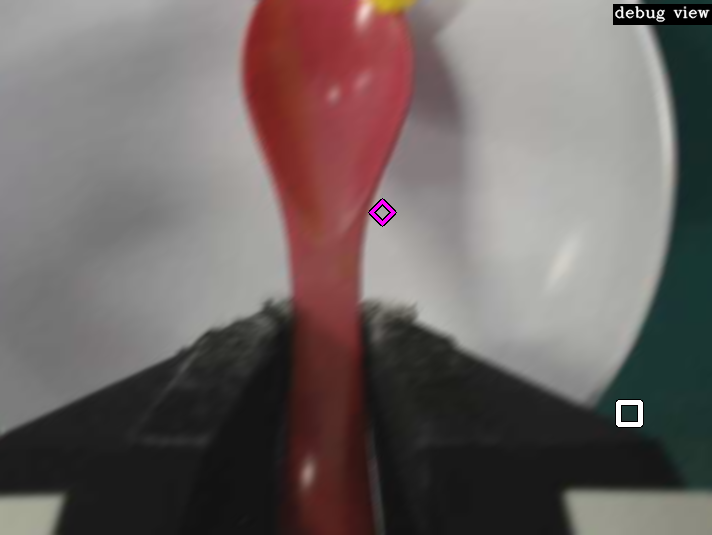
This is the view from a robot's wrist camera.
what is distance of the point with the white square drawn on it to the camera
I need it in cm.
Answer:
24.2
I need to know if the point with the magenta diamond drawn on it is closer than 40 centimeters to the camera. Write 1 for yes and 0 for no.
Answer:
1
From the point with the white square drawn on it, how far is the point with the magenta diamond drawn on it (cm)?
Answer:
8.3
